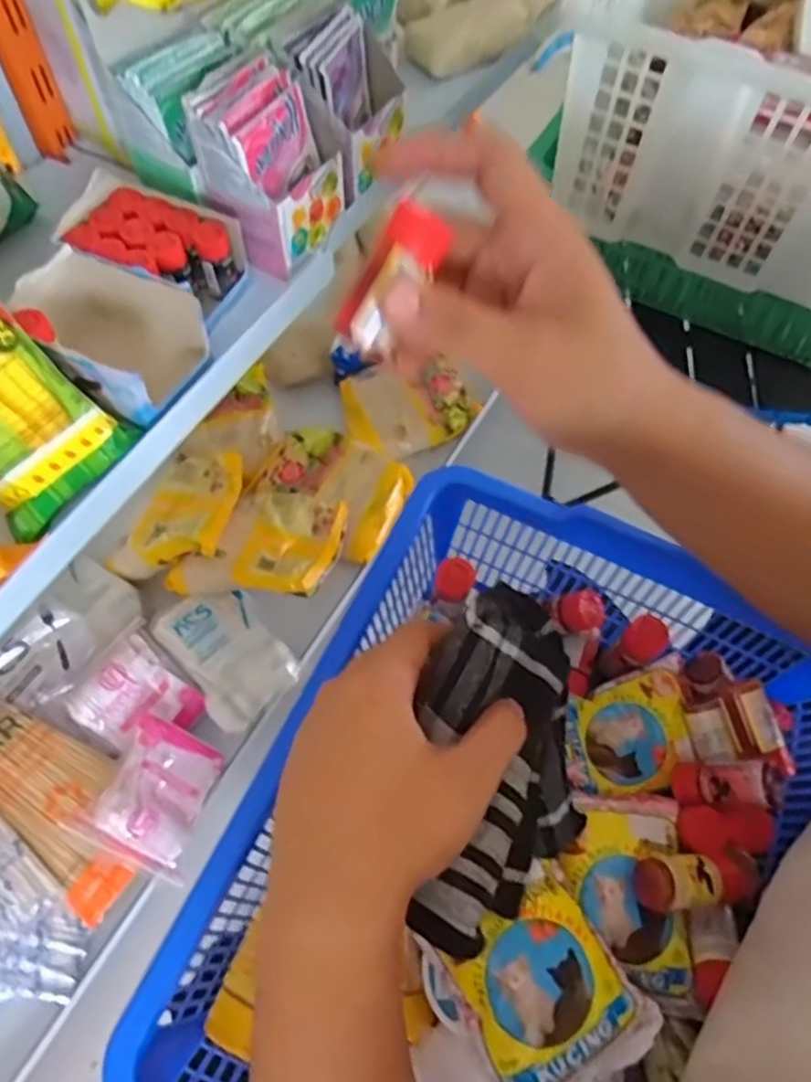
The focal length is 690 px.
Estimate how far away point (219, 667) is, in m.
0.760
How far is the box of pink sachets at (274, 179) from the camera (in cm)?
50.7
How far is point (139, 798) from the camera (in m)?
0.681
